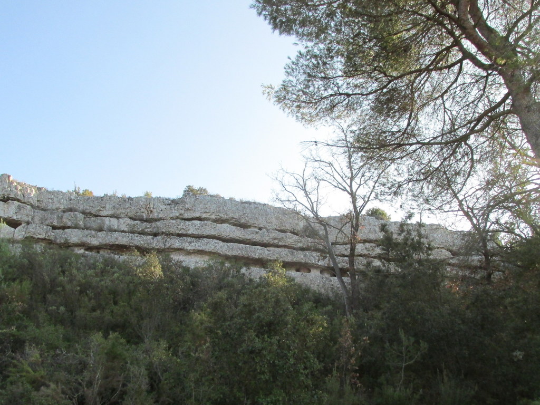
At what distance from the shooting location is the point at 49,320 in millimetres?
12016

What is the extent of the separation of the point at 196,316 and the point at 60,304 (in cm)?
399

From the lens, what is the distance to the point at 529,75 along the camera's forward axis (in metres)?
7.21

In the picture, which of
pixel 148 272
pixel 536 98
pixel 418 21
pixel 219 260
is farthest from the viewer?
pixel 219 260

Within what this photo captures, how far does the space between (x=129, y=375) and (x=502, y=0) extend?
9333mm

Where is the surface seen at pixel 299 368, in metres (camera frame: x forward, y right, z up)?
(7.89, 0.45, -2.58)

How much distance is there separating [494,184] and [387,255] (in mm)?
6632

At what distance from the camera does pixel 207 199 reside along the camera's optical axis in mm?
18812

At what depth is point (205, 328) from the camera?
878 centimetres

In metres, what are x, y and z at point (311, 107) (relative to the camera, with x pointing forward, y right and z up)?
(9.85, 0.80, 1.83)

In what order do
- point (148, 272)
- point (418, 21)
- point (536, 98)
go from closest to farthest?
point (536, 98) < point (418, 21) < point (148, 272)

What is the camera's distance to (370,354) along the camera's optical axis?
36.7 feet

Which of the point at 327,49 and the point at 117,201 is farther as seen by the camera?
the point at 117,201

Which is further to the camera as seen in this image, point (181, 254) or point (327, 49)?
point (181, 254)

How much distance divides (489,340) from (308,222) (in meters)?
7.11

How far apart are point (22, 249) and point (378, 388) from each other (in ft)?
35.5

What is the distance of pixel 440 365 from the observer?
10.7 meters

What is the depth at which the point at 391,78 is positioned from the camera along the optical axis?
30.3 feet

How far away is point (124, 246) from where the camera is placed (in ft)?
56.6

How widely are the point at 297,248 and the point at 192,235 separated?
3839 millimetres

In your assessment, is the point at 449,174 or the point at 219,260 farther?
the point at 219,260

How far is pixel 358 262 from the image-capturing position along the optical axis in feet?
57.8

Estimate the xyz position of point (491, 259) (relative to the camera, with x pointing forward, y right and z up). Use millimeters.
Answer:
(12477, 5441, -1391)
